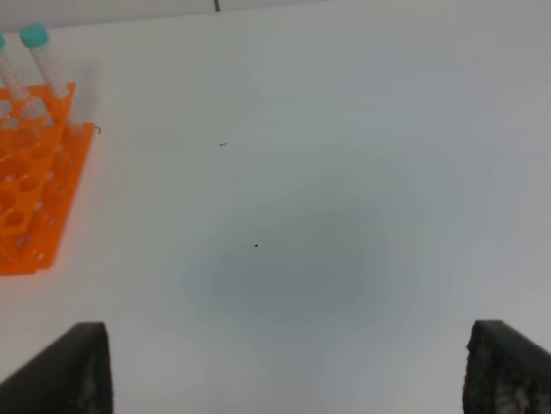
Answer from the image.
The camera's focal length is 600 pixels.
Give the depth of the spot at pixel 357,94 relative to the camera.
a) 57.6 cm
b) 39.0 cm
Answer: a
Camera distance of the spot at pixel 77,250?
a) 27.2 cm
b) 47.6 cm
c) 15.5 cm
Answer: b
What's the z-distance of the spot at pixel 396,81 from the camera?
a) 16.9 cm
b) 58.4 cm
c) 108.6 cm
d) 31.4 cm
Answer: b
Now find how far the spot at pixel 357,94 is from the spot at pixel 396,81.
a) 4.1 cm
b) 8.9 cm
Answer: a
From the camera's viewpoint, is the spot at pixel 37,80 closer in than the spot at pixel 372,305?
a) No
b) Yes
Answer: a
